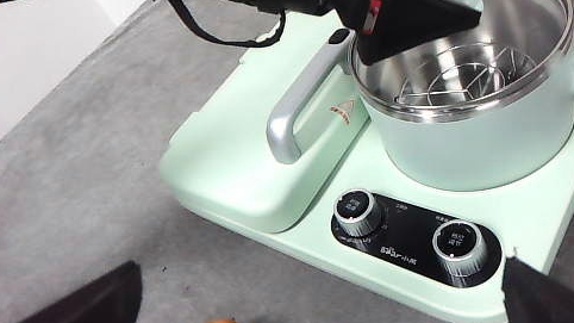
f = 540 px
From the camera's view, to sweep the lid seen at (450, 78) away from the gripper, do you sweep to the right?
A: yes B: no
A
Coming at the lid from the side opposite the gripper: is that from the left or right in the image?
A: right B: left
A
